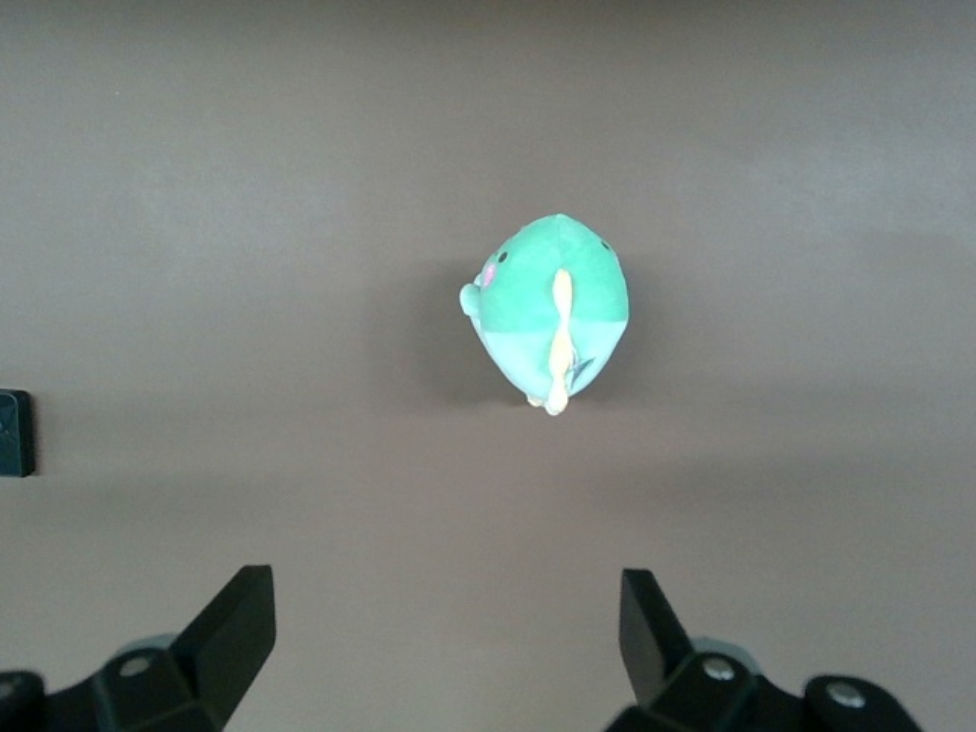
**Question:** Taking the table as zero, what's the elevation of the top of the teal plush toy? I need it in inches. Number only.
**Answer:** 7

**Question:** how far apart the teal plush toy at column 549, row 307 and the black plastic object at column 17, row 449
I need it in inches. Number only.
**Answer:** 21

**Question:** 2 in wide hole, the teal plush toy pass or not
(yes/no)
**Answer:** No.

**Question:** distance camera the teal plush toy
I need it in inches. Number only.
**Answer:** 15

